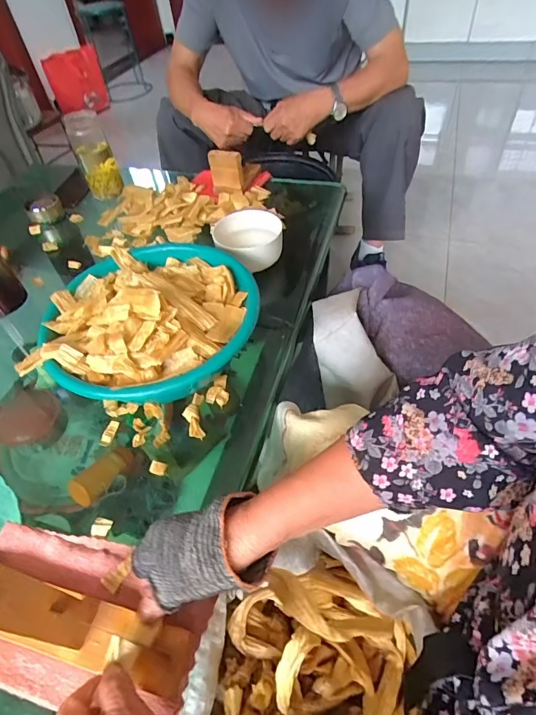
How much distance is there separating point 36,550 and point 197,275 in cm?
36.6

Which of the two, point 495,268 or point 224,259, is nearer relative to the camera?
point 224,259

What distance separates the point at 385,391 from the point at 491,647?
1.359 ft

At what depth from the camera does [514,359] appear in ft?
0.92

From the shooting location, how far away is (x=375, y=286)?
0.68 meters

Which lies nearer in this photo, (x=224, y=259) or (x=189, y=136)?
(x=224, y=259)

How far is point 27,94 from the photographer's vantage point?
5.506 feet

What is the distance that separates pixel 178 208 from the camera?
0.81m

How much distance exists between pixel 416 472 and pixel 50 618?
0.28m

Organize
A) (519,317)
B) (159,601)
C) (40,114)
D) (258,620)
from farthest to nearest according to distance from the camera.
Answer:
1. (40,114)
2. (519,317)
3. (258,620)
4. (159,601)

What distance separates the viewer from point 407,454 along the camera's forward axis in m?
0.30

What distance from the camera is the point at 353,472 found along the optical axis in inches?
12.35

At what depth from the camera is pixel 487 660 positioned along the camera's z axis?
227 mm

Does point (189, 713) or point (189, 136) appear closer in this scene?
point (189, 713)

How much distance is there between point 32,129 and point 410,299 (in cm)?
194.4

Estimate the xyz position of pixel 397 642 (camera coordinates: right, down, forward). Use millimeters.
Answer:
(153, 335, 486)

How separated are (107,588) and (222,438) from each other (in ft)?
1.55

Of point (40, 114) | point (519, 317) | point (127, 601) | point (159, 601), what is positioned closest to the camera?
point (159, 601)

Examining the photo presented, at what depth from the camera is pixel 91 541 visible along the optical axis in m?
0.41

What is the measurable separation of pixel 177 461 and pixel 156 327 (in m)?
0.36

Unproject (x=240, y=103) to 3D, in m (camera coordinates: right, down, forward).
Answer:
(-0.086, -0.780, 1.269)

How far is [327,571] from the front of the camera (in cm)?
48.1

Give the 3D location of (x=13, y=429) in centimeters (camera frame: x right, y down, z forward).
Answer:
(-41.5, 11.7, 67.4)
